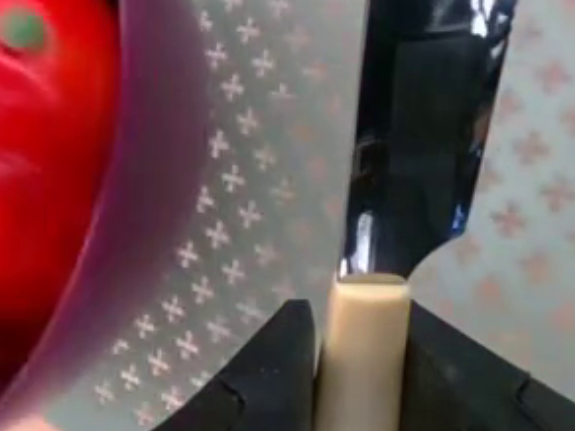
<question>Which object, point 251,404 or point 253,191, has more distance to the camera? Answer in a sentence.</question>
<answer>My answer is point 253,191.</answer>
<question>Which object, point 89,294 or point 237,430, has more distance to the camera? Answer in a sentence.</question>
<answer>My answer is point 89,294.</answer>
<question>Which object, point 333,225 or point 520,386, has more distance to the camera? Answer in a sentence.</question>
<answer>My answer is point 333,225.</answer>
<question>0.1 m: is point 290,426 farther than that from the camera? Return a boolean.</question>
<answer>False</answer>
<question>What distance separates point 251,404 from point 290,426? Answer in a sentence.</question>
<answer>My estimate is 0.006 m.</answer>
